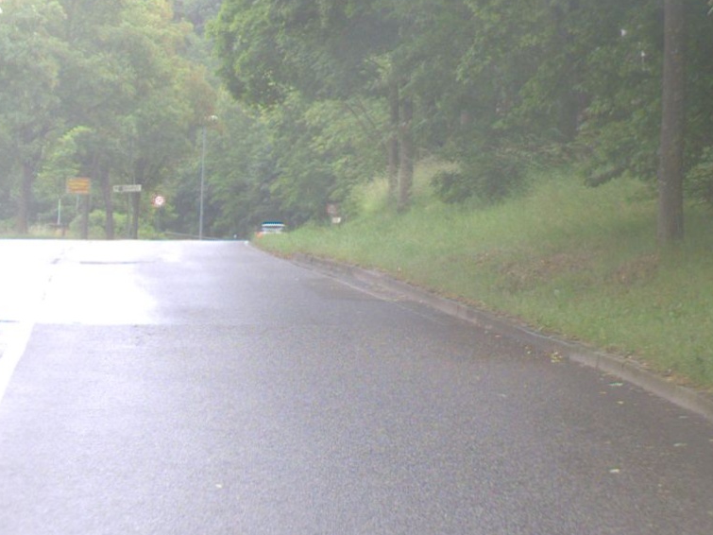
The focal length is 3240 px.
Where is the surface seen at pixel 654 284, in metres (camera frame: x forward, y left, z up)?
(26.39, -2.44, -0.14)

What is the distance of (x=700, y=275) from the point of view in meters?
25.9

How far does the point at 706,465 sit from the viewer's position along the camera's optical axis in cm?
1477

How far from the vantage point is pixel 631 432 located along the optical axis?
1610cm

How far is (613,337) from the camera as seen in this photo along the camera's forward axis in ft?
73.9

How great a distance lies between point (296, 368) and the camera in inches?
802

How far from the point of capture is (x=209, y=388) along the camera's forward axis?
18.5 m

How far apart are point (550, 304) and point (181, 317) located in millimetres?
3004

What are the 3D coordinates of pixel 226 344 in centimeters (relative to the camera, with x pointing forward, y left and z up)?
(2259, 91, -53)

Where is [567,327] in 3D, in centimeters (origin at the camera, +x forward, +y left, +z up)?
(2418, -157, -45)

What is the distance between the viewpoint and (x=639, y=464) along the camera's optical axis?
48.0ft

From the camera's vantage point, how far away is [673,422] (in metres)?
16.8

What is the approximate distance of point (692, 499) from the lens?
13150 millimetres
